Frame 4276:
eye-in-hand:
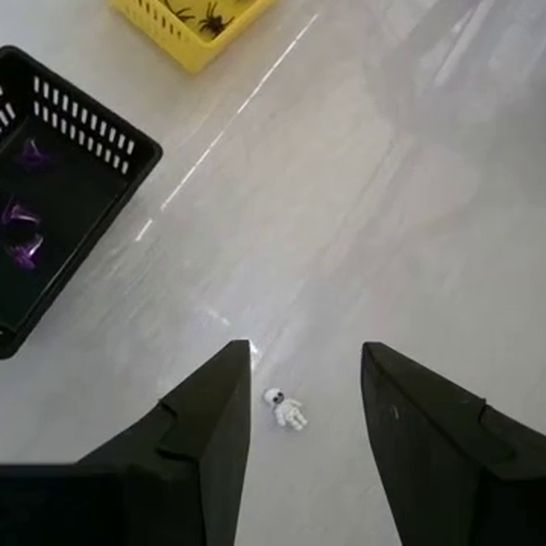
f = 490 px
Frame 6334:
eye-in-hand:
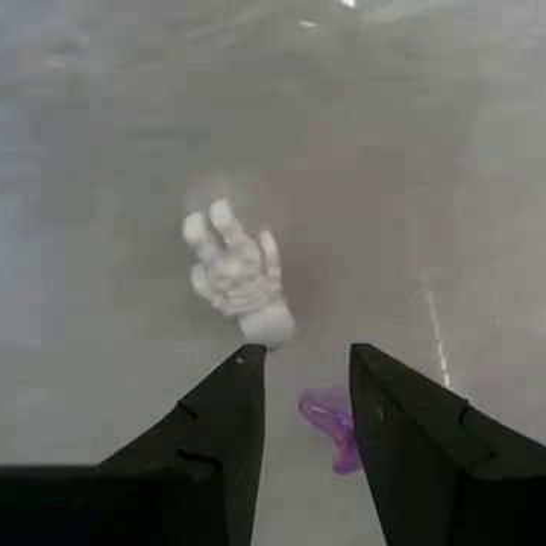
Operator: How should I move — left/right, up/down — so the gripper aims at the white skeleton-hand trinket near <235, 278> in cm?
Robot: left: 1.6 cm and up: 2.1 cm
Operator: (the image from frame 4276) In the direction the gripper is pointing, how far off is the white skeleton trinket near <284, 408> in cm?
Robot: 19.8 cm
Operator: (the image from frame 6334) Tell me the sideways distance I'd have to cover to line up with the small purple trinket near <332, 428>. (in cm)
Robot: right: 1.0 cm
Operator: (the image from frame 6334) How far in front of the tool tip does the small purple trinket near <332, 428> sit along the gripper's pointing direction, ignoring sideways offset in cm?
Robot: 2.3 cm
